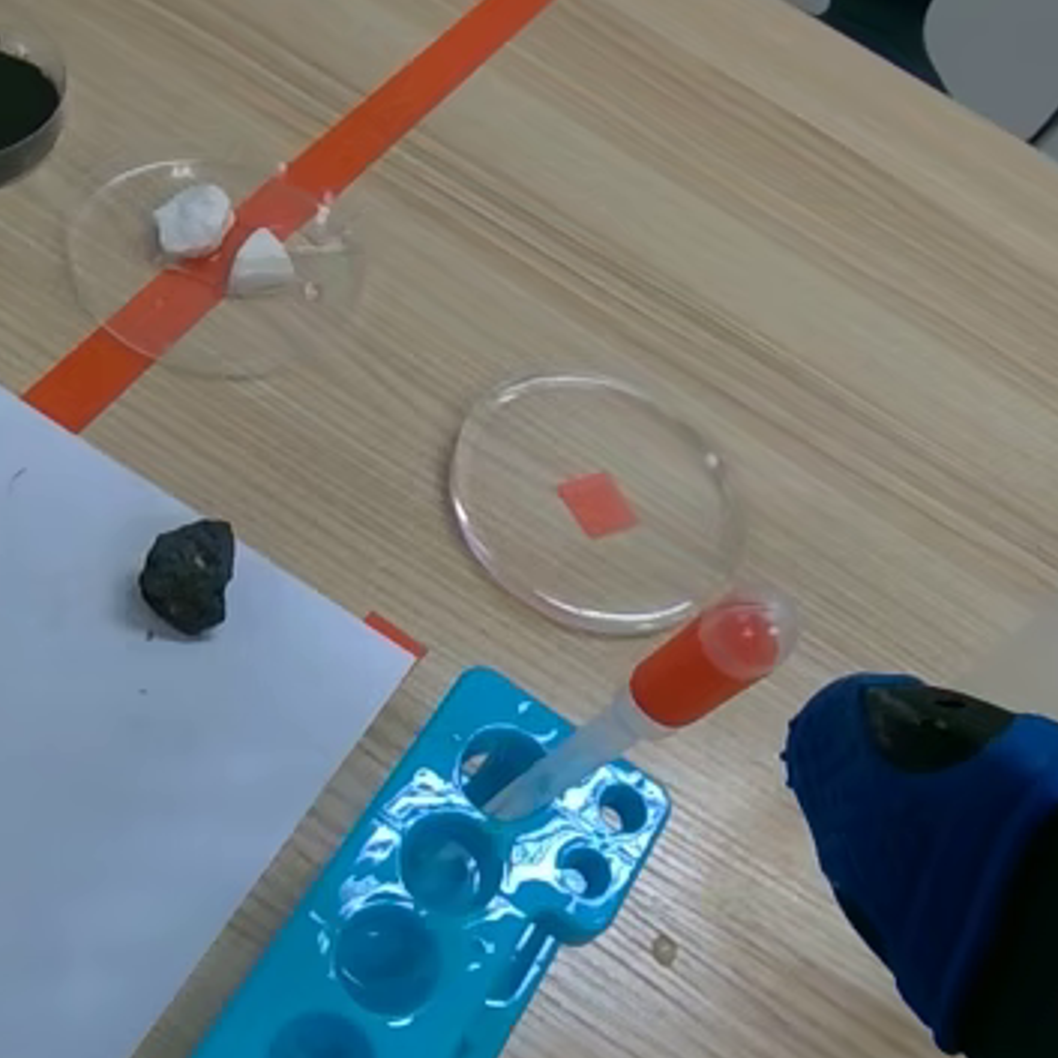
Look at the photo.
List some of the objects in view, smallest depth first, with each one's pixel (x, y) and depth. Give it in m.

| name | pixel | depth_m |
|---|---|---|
| plastic pipette | [744, 636] | 0.150 |
| black rock | [187, 570] | 0.294 |
| clear glass petri dish | [181, 316] | 0.351 |
| white stone | [196, 220] | 0.352 |
| clear glass petri dish | [591, 499] | 0.355 |
| white stone | [262, 265] | 0.356 |

